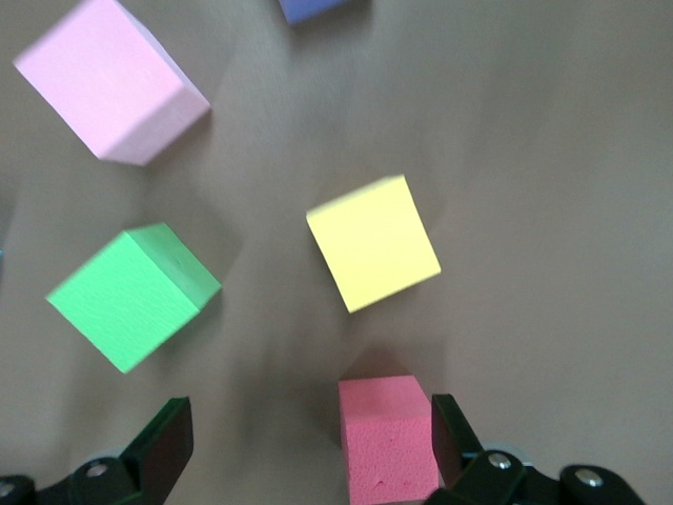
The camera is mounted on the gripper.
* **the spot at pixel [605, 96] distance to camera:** 290 mm
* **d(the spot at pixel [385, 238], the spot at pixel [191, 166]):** 144 mm
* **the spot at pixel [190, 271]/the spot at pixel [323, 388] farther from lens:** the spot at pixel [323, 388]
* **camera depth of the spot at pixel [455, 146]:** 288 mm
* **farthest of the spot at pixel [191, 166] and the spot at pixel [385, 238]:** the spot at pixel [191, 166]
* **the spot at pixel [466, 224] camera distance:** 298 mm
